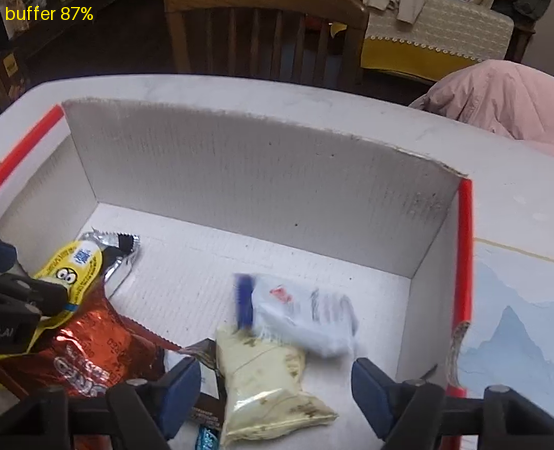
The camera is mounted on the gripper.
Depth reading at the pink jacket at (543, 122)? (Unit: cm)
approx. 50.0 cm
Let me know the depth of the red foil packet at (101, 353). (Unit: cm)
approx. 18.2 cm
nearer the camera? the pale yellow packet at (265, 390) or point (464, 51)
the pale yellow packet at (265, 390)
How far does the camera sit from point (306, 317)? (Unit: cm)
approx. 20.9 cm
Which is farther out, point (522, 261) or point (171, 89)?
point (171, 89)
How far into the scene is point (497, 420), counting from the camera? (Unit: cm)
approx. 6.7 cm
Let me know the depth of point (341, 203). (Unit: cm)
approx. 24.3 cm
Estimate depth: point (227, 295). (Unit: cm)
approx. 26.4 cm
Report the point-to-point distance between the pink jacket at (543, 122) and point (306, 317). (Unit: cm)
approx. 55.7 cm
